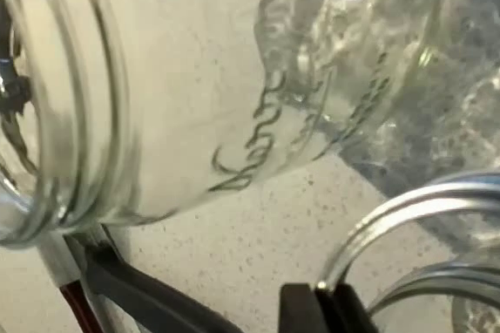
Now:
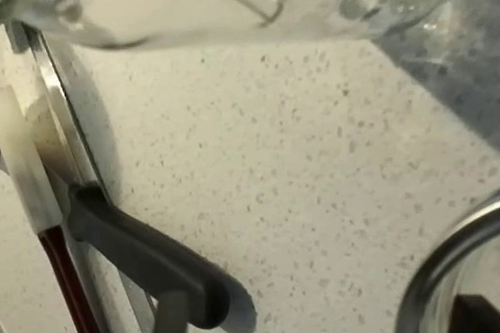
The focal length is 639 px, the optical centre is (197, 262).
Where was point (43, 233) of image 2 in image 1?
[64, 286]
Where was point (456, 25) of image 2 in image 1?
[390, 138]
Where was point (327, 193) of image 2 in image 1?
[304, 259]
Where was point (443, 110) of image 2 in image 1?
[386, 200]
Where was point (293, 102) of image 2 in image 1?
[269, 187]
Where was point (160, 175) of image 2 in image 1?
[164, 239]
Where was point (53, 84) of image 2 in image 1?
hidden
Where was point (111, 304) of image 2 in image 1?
out of view
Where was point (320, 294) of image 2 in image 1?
out of view
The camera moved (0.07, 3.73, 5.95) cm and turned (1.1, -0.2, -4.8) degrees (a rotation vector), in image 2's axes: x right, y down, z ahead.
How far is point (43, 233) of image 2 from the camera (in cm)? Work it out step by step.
In image 1: (64, 286)
Lens distortion: small
Corrected for the turn = (64, 286) rotated by (-1.1, 0.2, 4.8) degrees = (64, 287)
Parallax in y = 287 - 233 = 54 px
Pixels from centre = 287 - 262 = 25 px
Depth = (focal length × move down - pixels from centre × move ahead) / parallax = (639 × 3.73 - 25 × 5.95) / 54 = (2383.47 - 148.75) / 54 = 2234.72 / 54 = 41.4 cm
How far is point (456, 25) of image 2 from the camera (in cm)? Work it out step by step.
In image 1: (390, 138)
Lens distortion: small
Corrected for the turn = (390, 138) rotated by (-1.1, 0.2, 4.8) degrees = (401, 167)
Parallax in y = 167 - 25 = 142 px
Pixels from centre = 167 - 262 = -95 px
Depth = (focal length × move down - pixels from centre × move ahead) / parallax = (639 × 3.73 - (-95) × 5.95) / 142 = (2383.47 - (-565.25)) / 142 = 2948.72 / 142 = 20.8 cm
